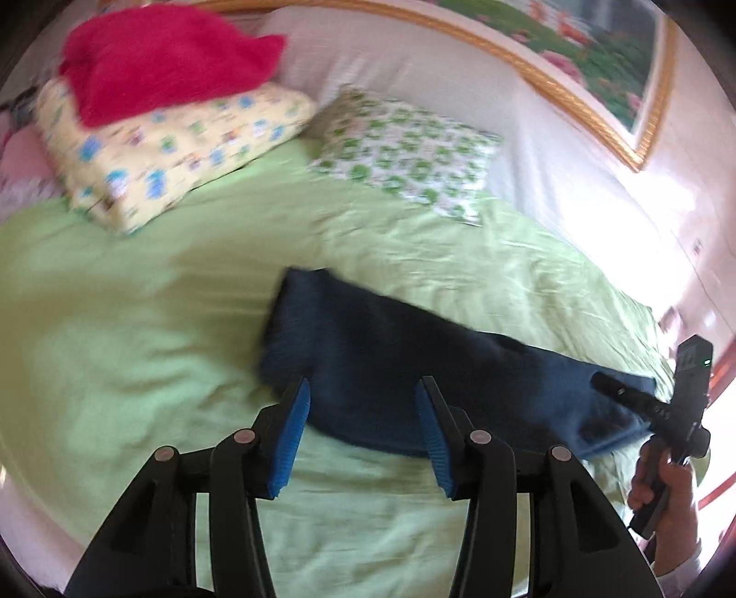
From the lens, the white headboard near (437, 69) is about 41.2 centimetres away.
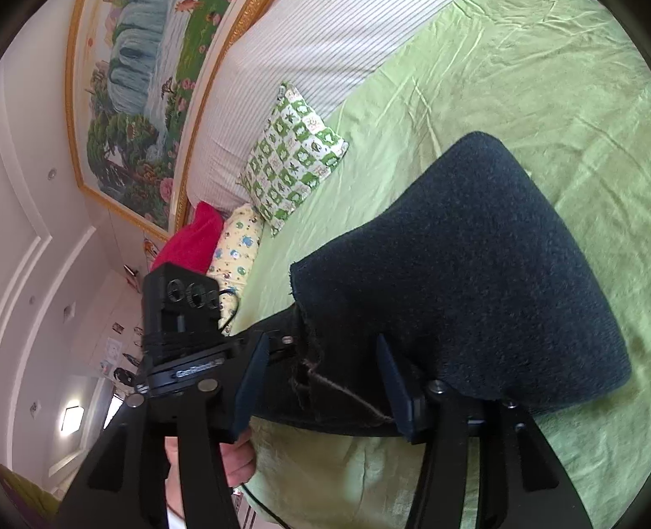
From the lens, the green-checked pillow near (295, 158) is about 52.8 centimetres away.
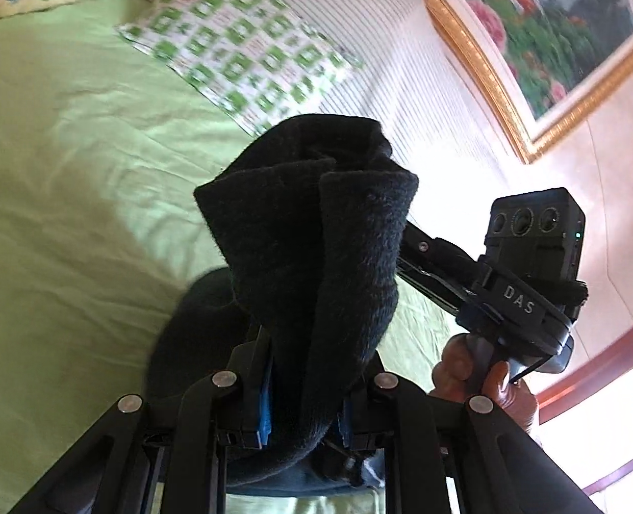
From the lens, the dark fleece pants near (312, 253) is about 8.4 centimetres away.
